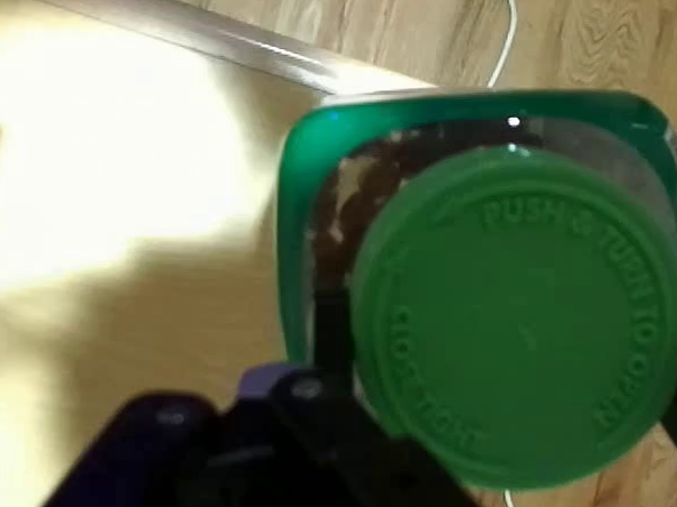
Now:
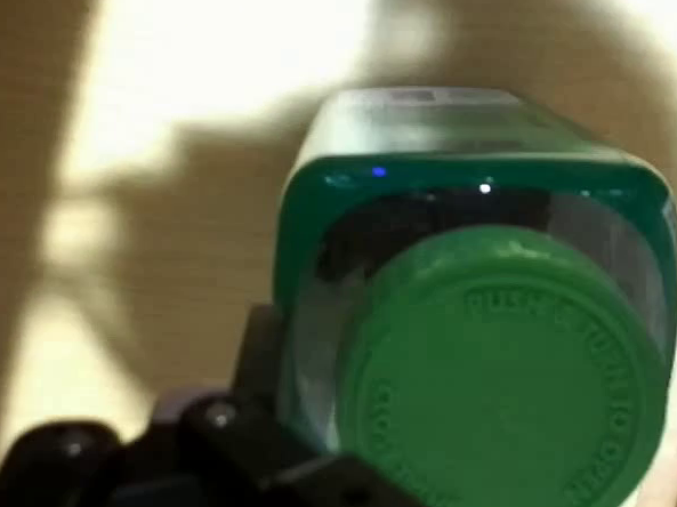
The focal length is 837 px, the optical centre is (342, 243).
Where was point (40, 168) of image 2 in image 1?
out of view
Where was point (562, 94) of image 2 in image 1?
[248, 318]
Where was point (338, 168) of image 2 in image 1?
moved
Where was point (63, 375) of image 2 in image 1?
out of view
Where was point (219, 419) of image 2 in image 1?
on the gripper
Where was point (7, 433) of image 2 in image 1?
out of view
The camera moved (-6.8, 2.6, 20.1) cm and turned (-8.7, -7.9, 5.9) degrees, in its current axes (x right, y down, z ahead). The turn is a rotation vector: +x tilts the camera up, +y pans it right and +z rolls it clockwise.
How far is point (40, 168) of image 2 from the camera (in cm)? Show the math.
In image 1: out of view, so can't triangulate
Depth by eye ~ 32.4 cm
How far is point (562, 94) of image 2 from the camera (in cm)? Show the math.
In image 1: (248, 318)
Lens distortion: small
Corrected for the turn = (248, 318) rotated by (8.7, 7.9, -5.9) degrees = (366, 194)
Disparity in x = 366 - 562 = -196 px
Pixels from centre = 366 - 342 = 24 px
Depth = (focal length * move right - pixels from centre * move ahead) / disparity = (837 * (-6.8) - 24 * 20.1) / (-196) = (-5691.6 - 482.4) / (-196) = -6174 / (-196) = 31.5 cm
